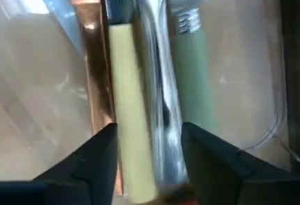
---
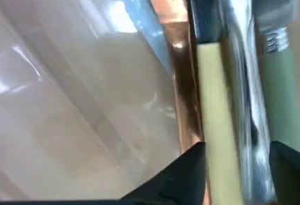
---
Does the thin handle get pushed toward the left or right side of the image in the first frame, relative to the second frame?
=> Left
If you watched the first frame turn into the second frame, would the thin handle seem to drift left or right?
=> Right
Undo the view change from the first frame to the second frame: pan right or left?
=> Right
